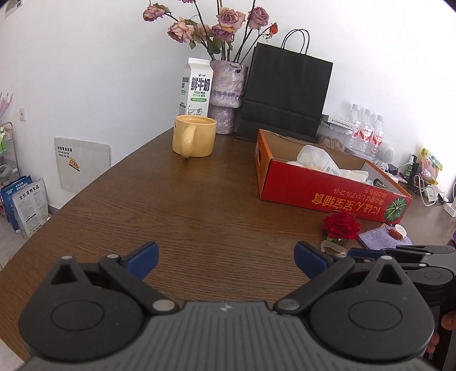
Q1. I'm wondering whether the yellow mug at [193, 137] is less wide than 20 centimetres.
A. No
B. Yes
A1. B. Yes

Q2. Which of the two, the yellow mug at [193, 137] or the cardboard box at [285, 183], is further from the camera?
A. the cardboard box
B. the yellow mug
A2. B. the yellow mug

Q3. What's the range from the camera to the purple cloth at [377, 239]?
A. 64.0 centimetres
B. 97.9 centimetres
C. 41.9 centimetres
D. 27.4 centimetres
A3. D. 27.4 centimetres

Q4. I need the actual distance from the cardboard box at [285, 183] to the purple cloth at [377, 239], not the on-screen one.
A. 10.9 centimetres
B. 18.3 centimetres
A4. B. 18.3 centimetres

